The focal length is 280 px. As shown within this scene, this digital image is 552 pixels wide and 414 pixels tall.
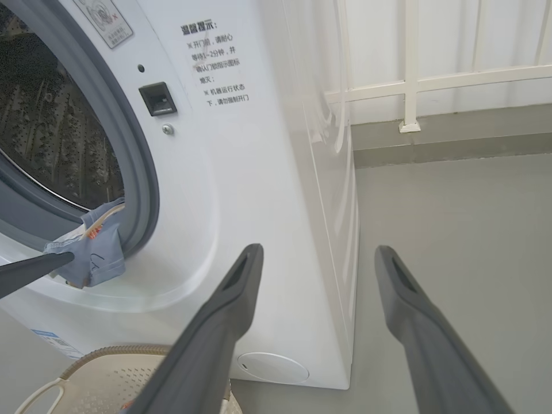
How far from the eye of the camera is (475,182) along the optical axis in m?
0.72

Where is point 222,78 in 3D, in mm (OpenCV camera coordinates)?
(-31, -76, 171)

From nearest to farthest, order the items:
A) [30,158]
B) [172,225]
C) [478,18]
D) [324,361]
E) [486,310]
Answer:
[172,225]
[324,361]
[486,310]
[30,158]
[478,18]

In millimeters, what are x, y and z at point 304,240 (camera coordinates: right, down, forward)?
(25, 27, 232)

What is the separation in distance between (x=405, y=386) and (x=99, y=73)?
0.52 metres

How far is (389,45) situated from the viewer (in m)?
0.78

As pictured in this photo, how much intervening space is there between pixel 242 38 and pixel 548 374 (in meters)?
0.56

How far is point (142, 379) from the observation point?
47.1 cm

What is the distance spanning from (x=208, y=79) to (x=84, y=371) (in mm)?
502

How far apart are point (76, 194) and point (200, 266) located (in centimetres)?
38.7

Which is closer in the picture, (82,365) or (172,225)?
(172,225)

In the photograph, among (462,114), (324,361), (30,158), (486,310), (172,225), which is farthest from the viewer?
(462,114)

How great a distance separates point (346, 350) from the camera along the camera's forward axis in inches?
14.60

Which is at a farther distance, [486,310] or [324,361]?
[486,310]

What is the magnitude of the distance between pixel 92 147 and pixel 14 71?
6.63 inches

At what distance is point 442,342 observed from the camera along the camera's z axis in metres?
0.06

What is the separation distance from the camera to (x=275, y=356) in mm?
371

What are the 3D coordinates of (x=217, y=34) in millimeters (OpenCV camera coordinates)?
(-32, -95, 157)

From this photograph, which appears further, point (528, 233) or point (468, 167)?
point (468, 167)

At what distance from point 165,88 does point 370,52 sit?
2.630 ft

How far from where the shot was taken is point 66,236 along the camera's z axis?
36.3cm

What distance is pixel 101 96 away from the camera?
22.4cm

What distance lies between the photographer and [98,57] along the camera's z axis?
8.27 inches
